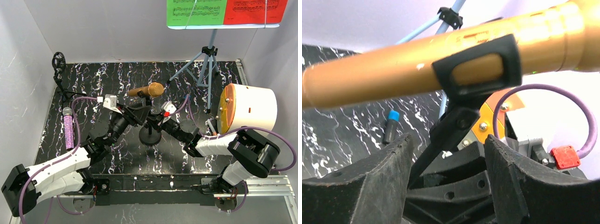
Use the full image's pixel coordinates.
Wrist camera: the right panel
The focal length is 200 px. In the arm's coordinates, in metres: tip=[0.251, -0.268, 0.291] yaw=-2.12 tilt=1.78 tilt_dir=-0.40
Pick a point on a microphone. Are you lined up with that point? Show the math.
Microphone: pixel (411, 65)
Where the gripper would land if lowered straight down: (448, 137)
Offset right in the image ~ -0.048 m
Offset up in the image ~ -0.005 m, ignoring height (the point only appears above the landing spot because of the viewpoint)
Image right, in the arm's axes = (cos(yaw), sin(yaw)) = (cos(-2.12), sin(-2.12)) = (-0.522, -0.853)
Image up, in the arm's axes = (-sin(yaw), cos(yaw)) = (0.853, -0.522)
Move = offset right * image right + offset up * image up = -0.048 * (-0.522, -0.853) + (-0.005) * (0.853, -0.522) = (0.021, 0.044) m
New position = tip + move = (0.251, -0.268) + (0.021, 0.044) = (0.272, -0.224) m
Distance to move = sqrt(0.021**2 + 0.044**2) = 0.049 m
Lined up (within 0.02 m)? 0.049 >= 0.02, so no
